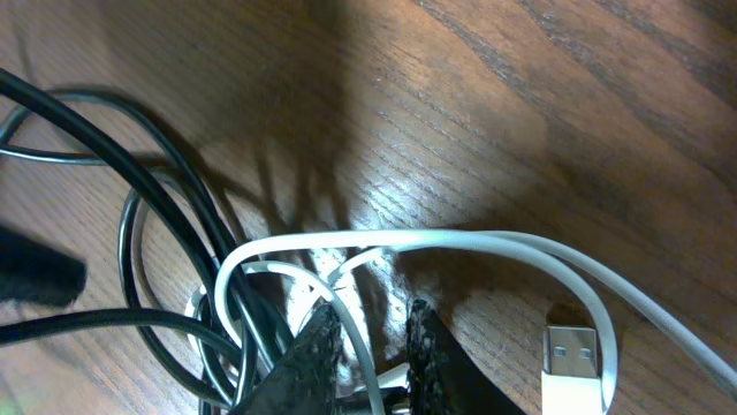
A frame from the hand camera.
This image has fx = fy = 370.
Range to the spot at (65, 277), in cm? That's 8.7 centimeters.
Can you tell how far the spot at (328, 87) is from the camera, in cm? That's 11.5 centimeters.
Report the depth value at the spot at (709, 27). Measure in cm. Roughly 8.4 centimeters.
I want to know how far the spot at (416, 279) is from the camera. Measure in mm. Somewhere near 114 millimeters.
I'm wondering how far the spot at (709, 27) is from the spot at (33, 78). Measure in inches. Roughly 9.1 inches in a straight line.
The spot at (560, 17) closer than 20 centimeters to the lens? Yes
